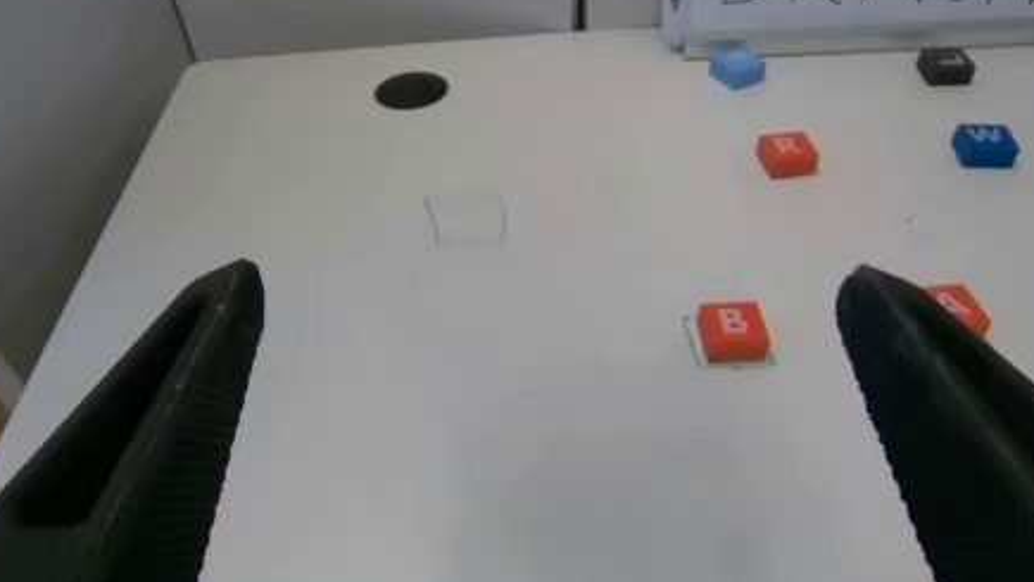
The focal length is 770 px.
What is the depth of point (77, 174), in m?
0.604
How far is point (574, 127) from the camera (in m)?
0.556
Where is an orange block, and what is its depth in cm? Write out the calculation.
Position in the image: (733, 331)
Endpoints: (700, 332), (768, 332)
Size in pixels = 768 - 700 = 68 px
Actual size ≈ 3.4 cm
Depth = focal length · actual size / size in pixels = 770 · 3.4 / 68 = 38.5 cm
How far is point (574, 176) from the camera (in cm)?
51.3
